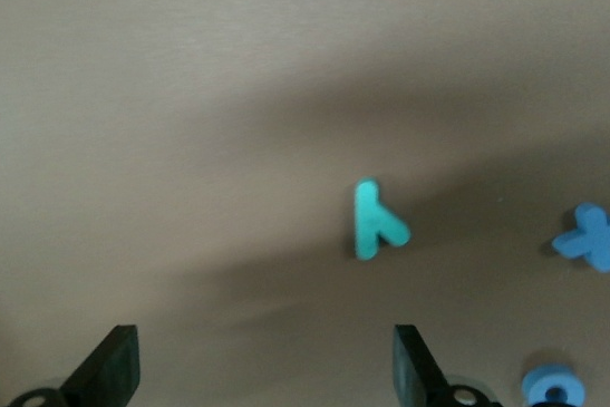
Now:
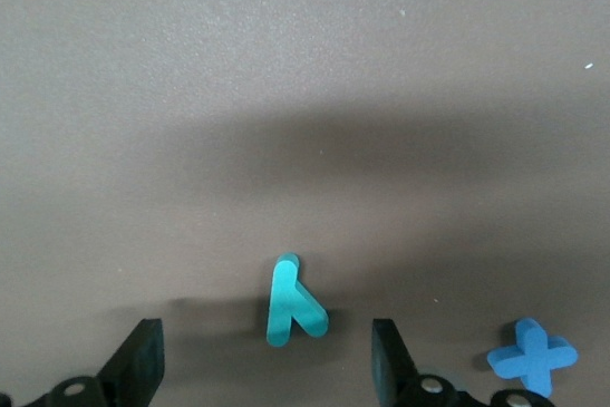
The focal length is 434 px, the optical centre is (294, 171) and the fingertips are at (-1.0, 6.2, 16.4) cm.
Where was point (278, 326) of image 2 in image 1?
[366, 240]
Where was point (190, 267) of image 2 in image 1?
[271, 209]
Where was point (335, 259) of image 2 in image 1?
[408, 175]
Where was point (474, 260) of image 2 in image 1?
[531, 158]
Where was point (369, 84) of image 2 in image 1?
[416, 16]
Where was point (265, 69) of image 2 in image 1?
[324, 20]
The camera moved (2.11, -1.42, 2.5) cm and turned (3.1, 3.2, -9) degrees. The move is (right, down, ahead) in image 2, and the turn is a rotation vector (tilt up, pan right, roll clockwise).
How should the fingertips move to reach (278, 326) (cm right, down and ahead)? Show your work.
Match in image 1: (366, 240)
Lens distortion: small
With the camera's turn undone = (366, 240) rotated by (-3.1, -3.2, 9) degrees = (328, 272)
Parallax in y = 272 - 326 = -54 px
Pixels from centre = 272 - 171 = 101 px
Depth = (focal length * move down - pixels from centre * move ahead) / parallax = (434 * (-1.42) - 101 * 2.5) / (-54) = (-616.28 - 252.5) / (-54) = -868.78 / (-54) = 16.1 cm
Right of the camera = (x - centre x) * depth / focal length = (278 - 294) * 16.1 / 434 = -0.6 cm
Down from the camera = (y - centre y) * depth / focal length = (326 - 171) * 16.1 / 434 = 5.8 cm
From the fingertips = (right, down, depth) - fingertips = (-0.6, 5.8, 16.1) - (-1.0, 6.2, 16.4) = (0.4, -0.4, -0.3) cm
Would closing now pinch that exact spot? yes
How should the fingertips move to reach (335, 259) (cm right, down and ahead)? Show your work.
Match in image 1: (408, 175)
Lens distortion: small
With the camera's turn undone = (408, 175) rotated by (-3.1, -3.2, 9) degrees = (379, 214)
Parallax in y = 214 - 259 = -45 px
Pixels from centre = 214 - 171 = 43 px
Depth = (focal length * move down - pixels from centre * move ahead) / parallax = (434 * (-1.42) - 43 * 2.5) / (-45) = (-616.28 - 107.5) / (-45) = -723.78 / (-45) = 16.1 cm
Right of the camera = (x - centre x) * depth / focal length = (335 - 294) * 16.1 / 434 = 1.5 cm
Down from the camera = (y - centre y) * depth / focal length = (259 - 171) * 16.1 / 434 = 3.3 cm
From the fingertips = (right, down, depth) - fingertips = (1.5, 3.3, 16.1) - (-1.0, 6.2, 16.4) = (2.5, -2.9, -0.3) cm
Would closing now pinch that exact spot? no
